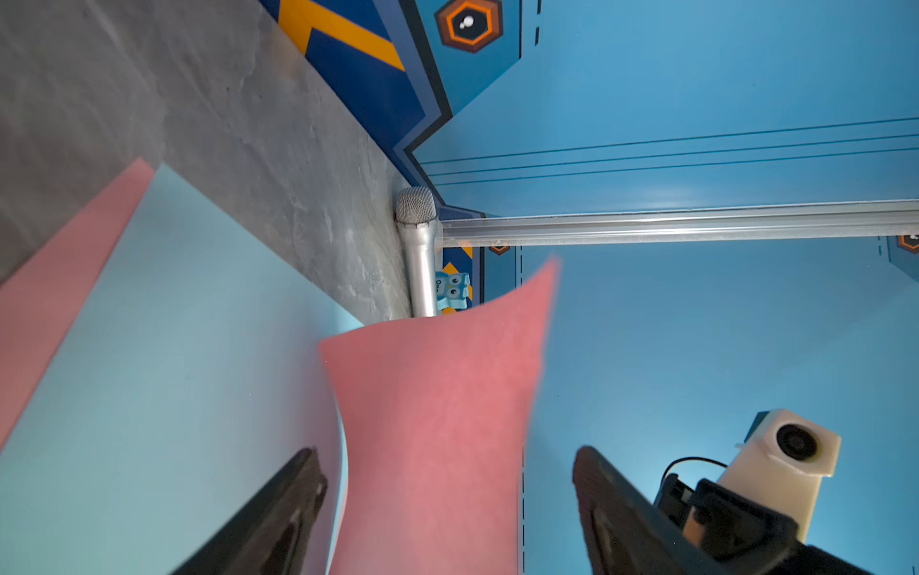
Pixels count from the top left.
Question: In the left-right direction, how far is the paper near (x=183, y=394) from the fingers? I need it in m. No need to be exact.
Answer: Left: 0.11 m

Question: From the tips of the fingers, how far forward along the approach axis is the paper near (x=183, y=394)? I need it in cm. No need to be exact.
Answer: 4 cm

